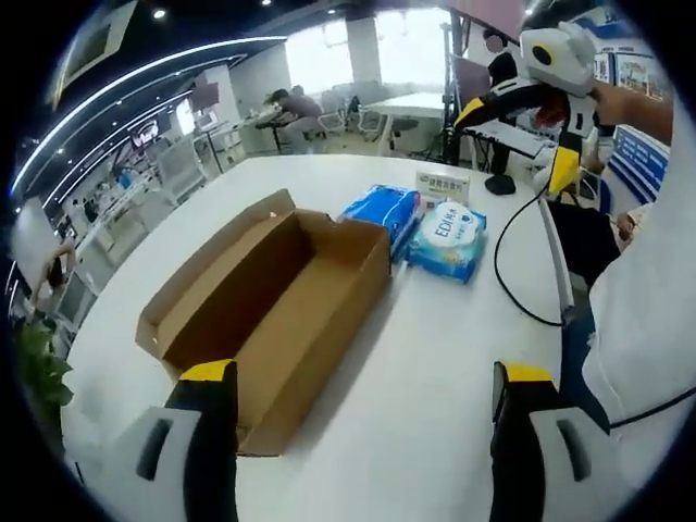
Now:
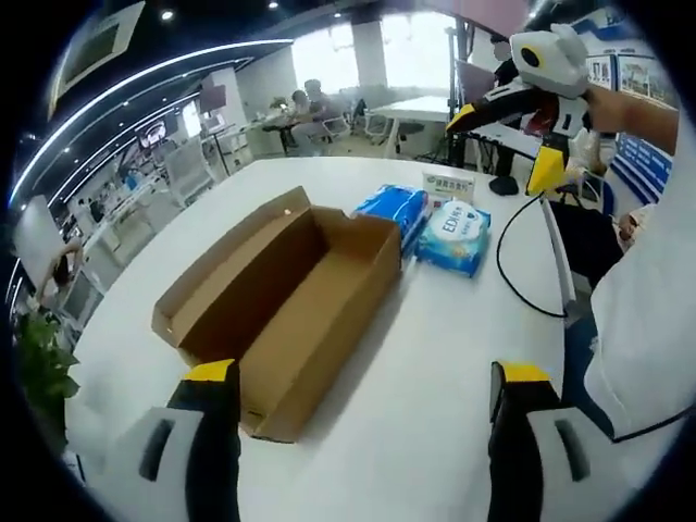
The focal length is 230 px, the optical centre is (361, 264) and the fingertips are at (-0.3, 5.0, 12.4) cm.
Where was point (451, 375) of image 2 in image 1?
[444, 384]
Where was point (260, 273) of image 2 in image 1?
[243, 281]
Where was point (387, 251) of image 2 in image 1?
[375, 257]
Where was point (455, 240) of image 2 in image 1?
[448, 246]
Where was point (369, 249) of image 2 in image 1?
[356, 255]
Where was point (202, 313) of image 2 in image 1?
[187, 321]
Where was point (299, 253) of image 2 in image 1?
[283, 259]
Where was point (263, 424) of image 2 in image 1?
[248, 438]
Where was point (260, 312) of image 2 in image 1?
[245, 320]
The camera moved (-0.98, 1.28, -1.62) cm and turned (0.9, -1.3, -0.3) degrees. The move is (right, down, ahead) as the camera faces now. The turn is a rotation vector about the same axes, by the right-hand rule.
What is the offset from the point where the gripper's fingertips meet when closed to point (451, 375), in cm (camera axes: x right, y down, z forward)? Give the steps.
Same point in image 1: (444, 384)
Lens distortion: too large to triangulate
Estimated depth ≈ 23.3 cm
Right of the camera ≈ 10.7 cm
Down from the camera ≈ 13.2 cm
Offset = (right, down, depth) − fingertips = (10.7, 13.2, 23.3) − (-0.3, 5.0, 12.4) = (11.0, 8.2, 10.9) cm
Would the fingertips close on that exact spot? no
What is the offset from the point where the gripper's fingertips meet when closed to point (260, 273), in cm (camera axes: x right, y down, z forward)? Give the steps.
Same point in image 1: (243, 281)
Lens distortion: too large to triangulate
Estimated depth ≈ 29.7 cm
Right of the camera ≈ -14.0 cm
Down from the camera ≈ 1.3 cm
Offset = (right, down, depth) − fingertips = (-14.0, 1.3, 29.7) − (-0.3, 5.0, 12.4) = (-13.7, -3.7, 17.3) cm
Would the fingertips close on that exact spot? no
